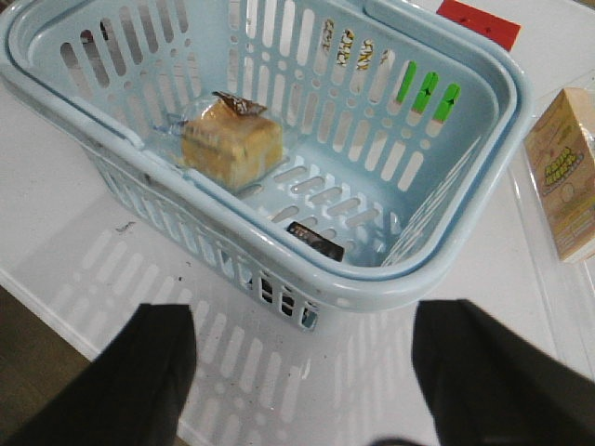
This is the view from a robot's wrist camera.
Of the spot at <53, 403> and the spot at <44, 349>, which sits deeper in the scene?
The spot at <44, 349>.
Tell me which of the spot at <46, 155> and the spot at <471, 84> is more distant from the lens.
The spot at <46, 155>.
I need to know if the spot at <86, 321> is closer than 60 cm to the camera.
Yep.
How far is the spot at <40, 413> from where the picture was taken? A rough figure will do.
Roughly 8 cm.
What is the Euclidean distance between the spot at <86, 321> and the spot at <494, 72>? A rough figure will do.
Roughly 37 cm.
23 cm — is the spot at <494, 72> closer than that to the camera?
Nope.
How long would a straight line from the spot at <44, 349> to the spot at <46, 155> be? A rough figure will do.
Roughly 82 cm.
